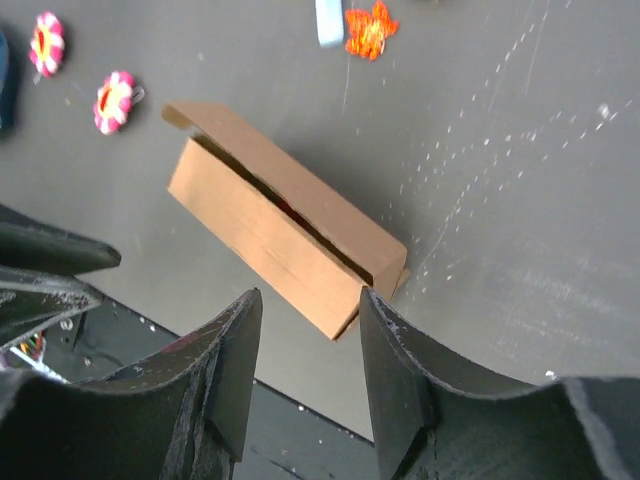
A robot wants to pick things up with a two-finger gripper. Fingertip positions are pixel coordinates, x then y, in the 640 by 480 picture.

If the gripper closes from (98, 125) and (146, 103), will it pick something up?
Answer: Yes

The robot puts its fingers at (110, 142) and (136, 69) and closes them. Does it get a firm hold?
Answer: Yes

